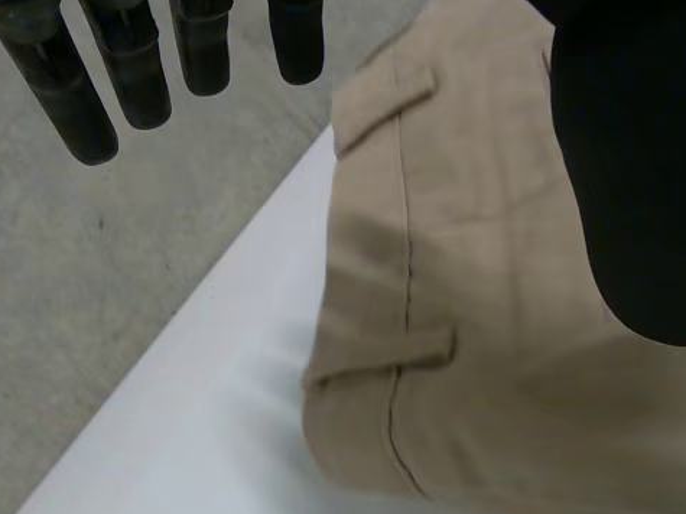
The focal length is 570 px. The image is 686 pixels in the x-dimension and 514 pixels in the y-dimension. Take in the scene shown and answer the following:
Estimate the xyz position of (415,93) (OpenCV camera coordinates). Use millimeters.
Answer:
(29, -67, 237)

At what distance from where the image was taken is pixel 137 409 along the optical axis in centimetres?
40.4

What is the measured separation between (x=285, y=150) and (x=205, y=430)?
32.7 cm

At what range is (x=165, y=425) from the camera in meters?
0.350

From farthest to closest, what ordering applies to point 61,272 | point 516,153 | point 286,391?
1. point 61,272
2. point 286,391
3. point 516,153

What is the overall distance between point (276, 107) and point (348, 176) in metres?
0.337

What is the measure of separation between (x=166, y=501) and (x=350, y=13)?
1.648 feet

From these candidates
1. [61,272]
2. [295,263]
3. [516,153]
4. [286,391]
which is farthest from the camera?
[61,272]

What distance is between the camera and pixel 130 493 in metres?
0.314

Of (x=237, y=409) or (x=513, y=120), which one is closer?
(x=513, y=120)

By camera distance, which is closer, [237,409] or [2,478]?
[237,409]

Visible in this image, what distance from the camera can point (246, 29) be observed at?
0.537 metres

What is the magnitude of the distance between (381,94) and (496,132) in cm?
6.3

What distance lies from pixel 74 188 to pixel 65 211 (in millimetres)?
21

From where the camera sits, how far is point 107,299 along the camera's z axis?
476mm

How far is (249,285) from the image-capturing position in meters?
0.420

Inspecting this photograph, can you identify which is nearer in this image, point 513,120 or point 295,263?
point 513,120

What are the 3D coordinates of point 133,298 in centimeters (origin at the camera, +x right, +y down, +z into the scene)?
(-18.4, 3.6, 48.7)

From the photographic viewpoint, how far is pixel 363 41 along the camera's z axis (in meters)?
0.606

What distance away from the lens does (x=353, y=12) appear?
0.599 m

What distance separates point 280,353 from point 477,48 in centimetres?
17.8

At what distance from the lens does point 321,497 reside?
0.205 m

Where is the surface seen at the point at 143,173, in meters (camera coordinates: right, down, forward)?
(-0.175, -0.073, 0.490)
